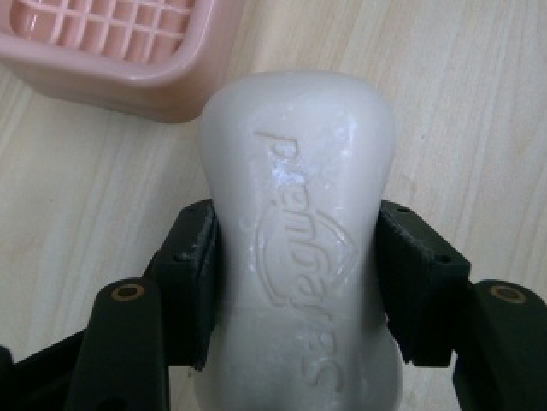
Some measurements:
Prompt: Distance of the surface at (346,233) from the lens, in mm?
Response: 73 millimeters or so.

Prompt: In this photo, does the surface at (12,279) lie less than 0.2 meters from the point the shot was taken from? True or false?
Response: True.

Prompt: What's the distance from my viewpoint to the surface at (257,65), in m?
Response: About 0.150 meters from the camera.

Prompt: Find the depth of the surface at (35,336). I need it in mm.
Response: Depth: 138 millimeters.

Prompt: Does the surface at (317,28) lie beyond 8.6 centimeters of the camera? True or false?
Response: True.

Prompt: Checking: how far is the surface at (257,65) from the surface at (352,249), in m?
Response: Around 0.103 meters.

